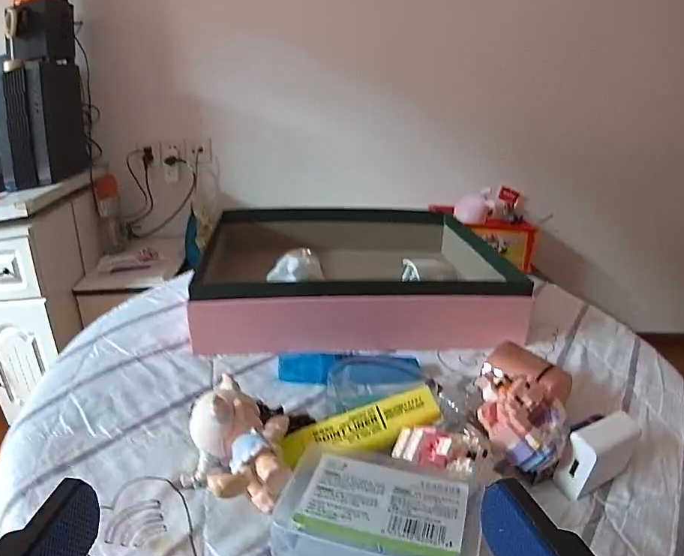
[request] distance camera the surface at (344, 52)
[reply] 138.1 cm
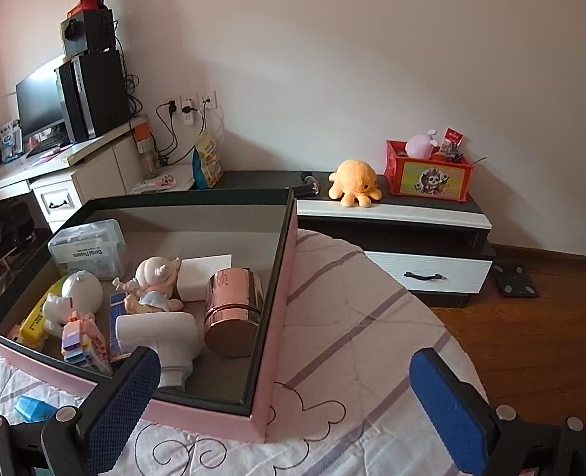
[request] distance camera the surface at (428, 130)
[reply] 113.7 cm
